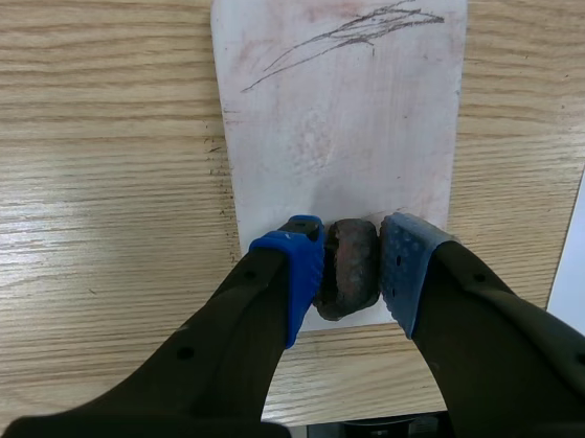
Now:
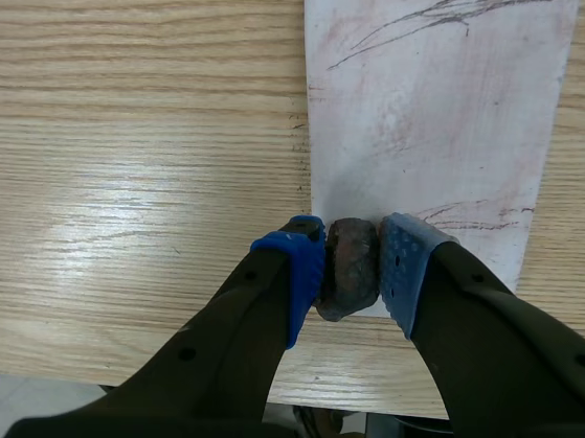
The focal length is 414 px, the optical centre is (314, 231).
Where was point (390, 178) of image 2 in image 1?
[314, 194]
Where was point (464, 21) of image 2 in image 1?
[369, 41]
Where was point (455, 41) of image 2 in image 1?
[363, 60]
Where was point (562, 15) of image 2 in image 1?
[454, 35]
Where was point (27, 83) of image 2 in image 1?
out of view
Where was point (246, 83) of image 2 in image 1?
[154, 108]
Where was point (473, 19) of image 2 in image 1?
[377, 39]
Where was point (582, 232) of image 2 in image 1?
[488, 226]
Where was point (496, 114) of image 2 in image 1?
[406, 127]
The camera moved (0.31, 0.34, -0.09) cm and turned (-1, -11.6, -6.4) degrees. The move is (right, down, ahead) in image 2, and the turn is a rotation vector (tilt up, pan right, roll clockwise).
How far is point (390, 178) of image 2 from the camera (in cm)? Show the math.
Match in image 1: (314, 194)
Lens distortion: small
Corrected for the turn = (314, 194) rotated by (1, 11.6, 6.4) degrees = (404, 191)
Shift in x = 404 - 390 = 14 px
Pixels from centre = 404 - 314 = 90 px
Depth = (focal length * move right - pixels from centre * move ahead) / shift = (414 * 0.31 - 90 * (-0.09)) / 14 = (128.34 - (-8.1)) / 14 = 136.44 / 14 = 9.7 cm
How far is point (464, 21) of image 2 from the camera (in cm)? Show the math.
Match in image 1: (369, 41)
Lens distortion: small
Corrected for the turn = (369, 41) rotated by (1, 11.6, 6.4) degrees = (482, 34)
Shift in x = 482 - 464 = 18 px
Pixels from centre = 482 - 314 = 168 px
Depth = (focal length * move right - pixels from centre * move ahead) / shift = (414 * 0.31 - 168 * (-0.09)) / 18 = (128.34 - (-15.12)) / 18 = 143.46 / 18 = 8.0 cm
